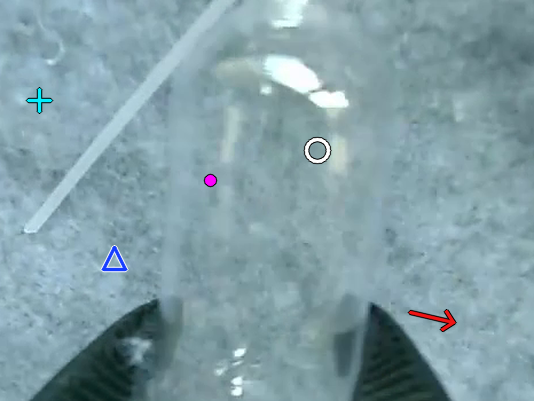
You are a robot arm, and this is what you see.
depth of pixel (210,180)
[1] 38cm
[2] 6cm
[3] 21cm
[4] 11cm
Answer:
4
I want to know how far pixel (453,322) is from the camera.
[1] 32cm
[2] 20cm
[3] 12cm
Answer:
3
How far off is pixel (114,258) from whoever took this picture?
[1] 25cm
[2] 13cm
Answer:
2
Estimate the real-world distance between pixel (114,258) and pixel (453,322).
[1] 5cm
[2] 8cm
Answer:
2
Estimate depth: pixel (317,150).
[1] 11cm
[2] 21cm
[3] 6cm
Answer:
1
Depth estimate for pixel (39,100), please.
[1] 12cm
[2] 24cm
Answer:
1
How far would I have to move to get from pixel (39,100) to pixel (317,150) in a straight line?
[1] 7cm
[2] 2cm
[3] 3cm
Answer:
1
